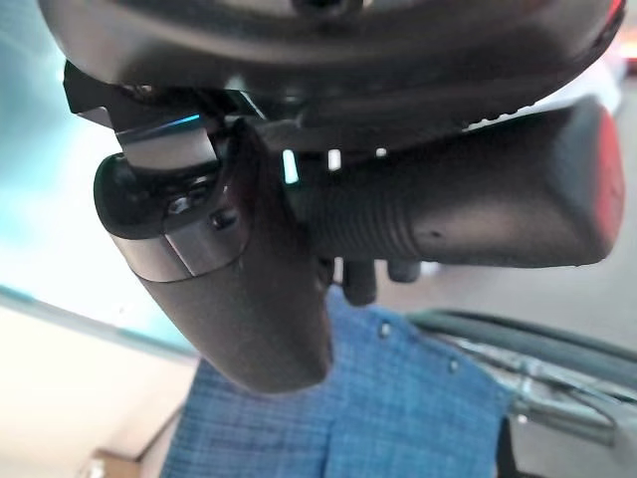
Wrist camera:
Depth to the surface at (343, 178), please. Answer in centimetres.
7.3 cm
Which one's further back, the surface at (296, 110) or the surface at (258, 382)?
the surface at (258, 382)
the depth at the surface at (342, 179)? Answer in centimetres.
7.3 cm
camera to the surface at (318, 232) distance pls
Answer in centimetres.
7.5 cm
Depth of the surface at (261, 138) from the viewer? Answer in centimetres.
7.1 cm
